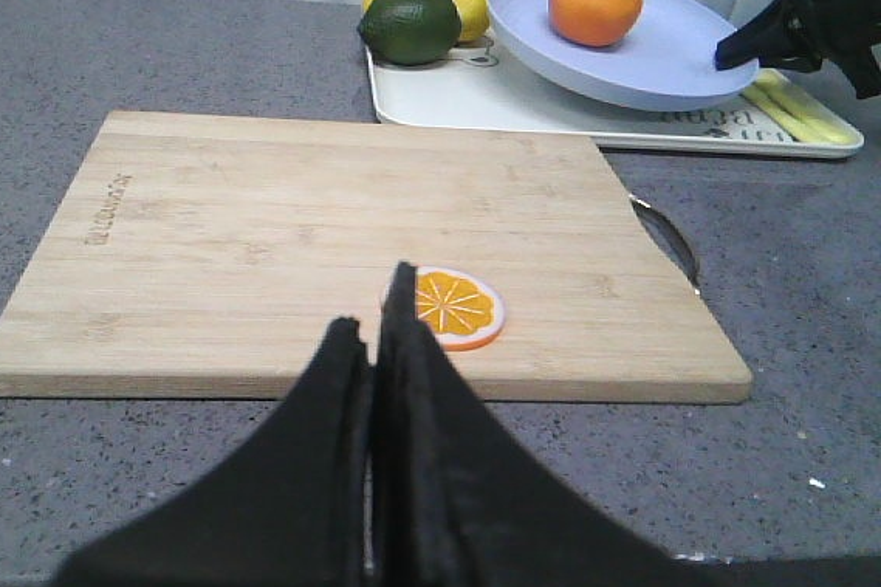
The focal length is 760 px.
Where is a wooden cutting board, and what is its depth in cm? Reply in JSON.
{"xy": [208, 242], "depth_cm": 38.7}
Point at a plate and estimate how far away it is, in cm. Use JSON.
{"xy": [658, 68], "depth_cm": 62.5}
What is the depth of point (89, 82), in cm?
57.8
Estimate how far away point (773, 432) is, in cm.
33.2
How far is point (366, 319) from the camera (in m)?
0.35
